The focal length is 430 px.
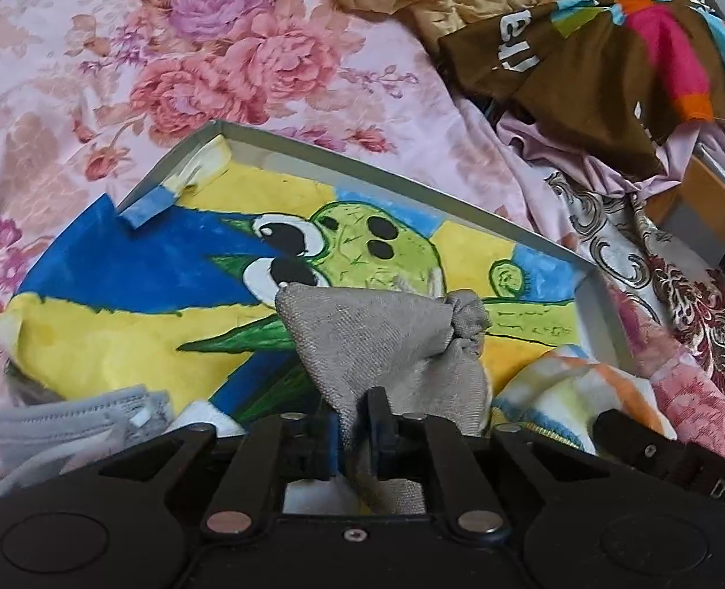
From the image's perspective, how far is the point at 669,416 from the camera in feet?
0.844

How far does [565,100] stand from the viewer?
0.426 metres

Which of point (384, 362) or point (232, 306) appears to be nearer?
point (384, 362)

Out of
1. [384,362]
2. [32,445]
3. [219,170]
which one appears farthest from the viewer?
[219,170]

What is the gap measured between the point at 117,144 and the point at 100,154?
22 mm

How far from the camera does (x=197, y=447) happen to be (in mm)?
83

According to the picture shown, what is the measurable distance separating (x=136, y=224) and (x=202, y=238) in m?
0.055

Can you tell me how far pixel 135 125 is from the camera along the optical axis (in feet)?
1.040

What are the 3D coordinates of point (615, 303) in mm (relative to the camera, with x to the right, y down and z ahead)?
(214, 8, 319)

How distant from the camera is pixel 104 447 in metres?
0.098

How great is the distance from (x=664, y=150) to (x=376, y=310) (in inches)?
19.34

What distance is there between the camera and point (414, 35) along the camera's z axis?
0.518 meters

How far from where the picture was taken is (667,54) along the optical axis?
0.364m

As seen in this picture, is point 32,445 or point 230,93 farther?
point 230,93

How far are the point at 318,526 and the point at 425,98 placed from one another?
512mm

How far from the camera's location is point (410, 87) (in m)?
0.485

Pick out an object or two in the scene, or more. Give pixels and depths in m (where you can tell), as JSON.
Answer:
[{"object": "painted tray", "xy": [600, 302], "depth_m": 0.329}, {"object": "striped soft toy", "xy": [569, 388]}, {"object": "grey cloth pouch", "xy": [385, 342], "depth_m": 0.157}]

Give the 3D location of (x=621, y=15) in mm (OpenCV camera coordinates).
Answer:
(342, -366, 397)
